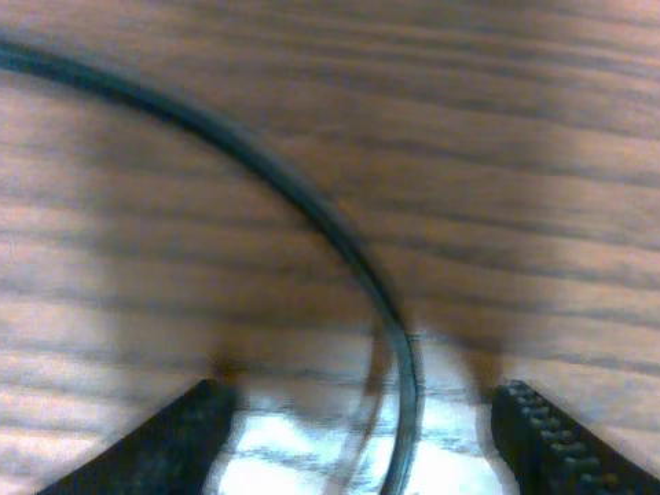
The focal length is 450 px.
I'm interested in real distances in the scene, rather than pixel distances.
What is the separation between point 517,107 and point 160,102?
0.07 meters

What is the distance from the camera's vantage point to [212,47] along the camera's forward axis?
8.6 centimetres

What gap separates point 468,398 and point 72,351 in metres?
0.09

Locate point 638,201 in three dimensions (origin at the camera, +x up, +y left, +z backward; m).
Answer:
(0.010, -0.068, -0.093)

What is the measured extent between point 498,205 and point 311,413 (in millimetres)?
63

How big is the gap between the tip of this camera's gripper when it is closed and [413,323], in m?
0.02

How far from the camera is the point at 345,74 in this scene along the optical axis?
0.09m

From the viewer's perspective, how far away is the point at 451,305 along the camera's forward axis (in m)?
0.10

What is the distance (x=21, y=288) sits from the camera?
0.315ft

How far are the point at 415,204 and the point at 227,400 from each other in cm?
5.9

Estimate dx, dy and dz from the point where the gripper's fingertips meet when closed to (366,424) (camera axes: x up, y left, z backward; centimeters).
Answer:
(-0.7, -0.2, -0.9)

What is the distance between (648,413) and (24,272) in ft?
0.48

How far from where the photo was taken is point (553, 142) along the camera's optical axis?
3.56 inches

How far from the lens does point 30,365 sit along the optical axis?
0.327ft

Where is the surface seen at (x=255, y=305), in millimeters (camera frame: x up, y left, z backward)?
(-13, 16, -97)

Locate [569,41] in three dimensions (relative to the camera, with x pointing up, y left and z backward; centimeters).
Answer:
(4.2, -4.8, -8.6)

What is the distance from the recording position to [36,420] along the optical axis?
102 mm

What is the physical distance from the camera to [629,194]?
0.09 meters

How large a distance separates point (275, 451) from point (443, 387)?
4.2cm

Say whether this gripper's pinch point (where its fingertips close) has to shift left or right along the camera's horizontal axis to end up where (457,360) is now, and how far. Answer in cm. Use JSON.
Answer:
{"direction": "right", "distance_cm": 2.3}

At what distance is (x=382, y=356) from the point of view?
0.328 ft
